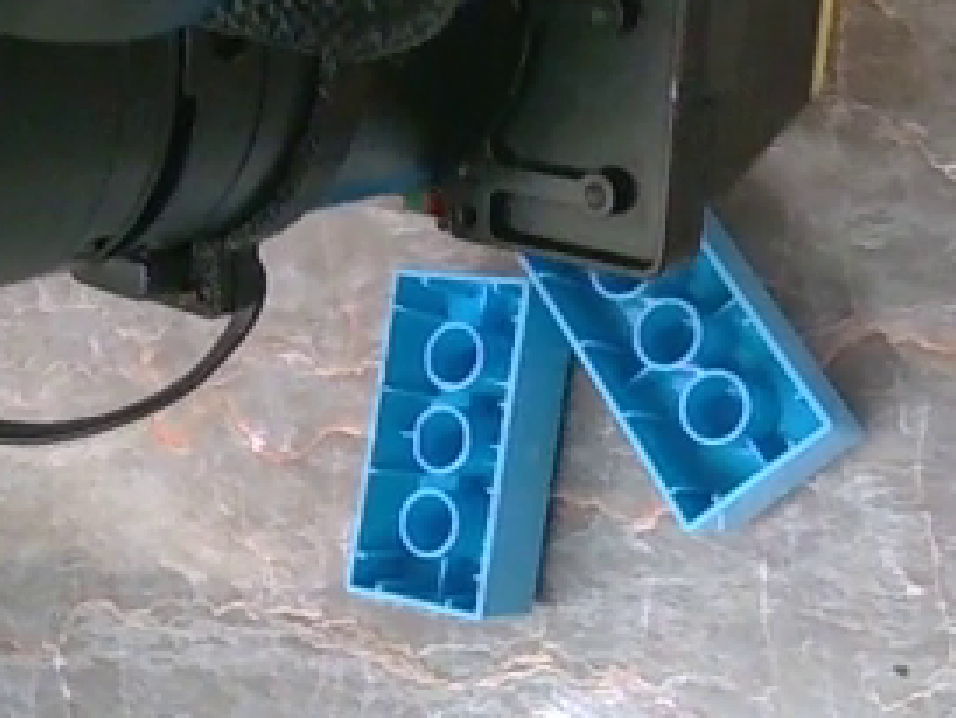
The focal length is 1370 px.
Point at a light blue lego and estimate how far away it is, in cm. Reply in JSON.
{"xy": [467, 429], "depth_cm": 25.8}
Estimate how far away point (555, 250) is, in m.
0.18
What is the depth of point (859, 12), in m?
0.26
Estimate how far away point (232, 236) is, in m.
0.15
